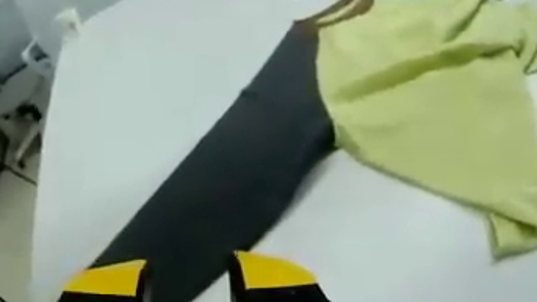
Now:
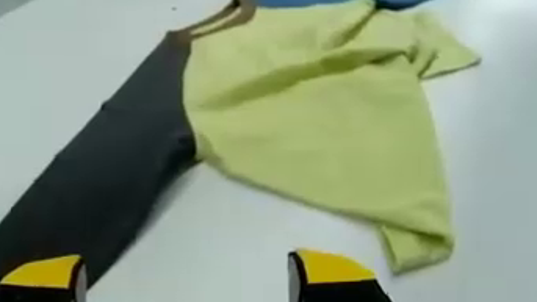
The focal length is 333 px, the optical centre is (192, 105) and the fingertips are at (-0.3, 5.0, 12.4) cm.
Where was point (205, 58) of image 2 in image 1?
[334, 48]
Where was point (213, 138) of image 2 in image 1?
[349, 126]
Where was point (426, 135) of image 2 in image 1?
[529, 129]
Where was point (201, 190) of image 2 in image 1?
[340, 175]
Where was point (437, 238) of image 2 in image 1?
[531, 228]
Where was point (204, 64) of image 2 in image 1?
[333, 54]
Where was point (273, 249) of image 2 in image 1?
[399, 231]
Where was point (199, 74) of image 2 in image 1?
[330, 64]
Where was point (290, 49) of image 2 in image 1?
[410, 41]
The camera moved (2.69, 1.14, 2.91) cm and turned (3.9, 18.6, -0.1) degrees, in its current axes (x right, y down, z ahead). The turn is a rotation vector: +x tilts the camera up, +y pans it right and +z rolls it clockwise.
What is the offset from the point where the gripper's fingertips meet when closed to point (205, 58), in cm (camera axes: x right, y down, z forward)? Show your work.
Same point in image 1: (334, 48)
Lens distortion: too large to triangulate
Depth ≈ 36.4 cm
Right of the camera = (x - centre x) · depth / focal length = (205 - 192) · 36.4 / 333 = 1.4 cm
Down from the camera = (y - centre y) · depth / focal length = (58 - 105) · 36.4 / 333 = -5.1 cm
From the fingertips = (right, down, depth) - fingertips = (1.4, -5.1, 36.4) - (-0.3, 5.0, 12.4) = (1.7, -10.1, 24.0) cm
Between the fingers? no
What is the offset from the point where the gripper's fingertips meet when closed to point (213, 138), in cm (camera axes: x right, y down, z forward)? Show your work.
Same point in image 1: (349, 126)
Lens distortion: too large to triangulate
Depth ≈ 25.8 cm
Right of the camera = (x - centre x) · depth / focal length = (213 - 192) · 25.8 / 333 = 1.6 cm
Down from the camera = (y - centre y) · depth / focal length = (138 - 105) · 25.8 / 333 = 2.6 cm
From the fingertips = (right, down, depth) - fingertips = (1.6, 2.6, 25.8) - (-0.3, 5.0, 12.4) = (1.9, -2.4, 13.4) cm
Between the fingers? no
